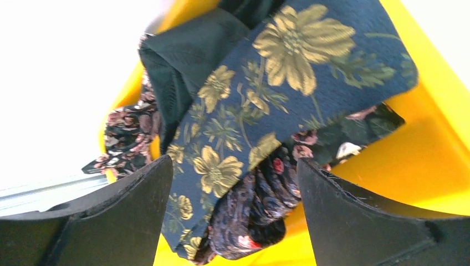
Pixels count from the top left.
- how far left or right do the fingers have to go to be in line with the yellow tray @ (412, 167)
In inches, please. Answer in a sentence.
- Measured sideways from the fingers, the position of the yellow tray @ (412, 167) is 4.8 inches to the right.
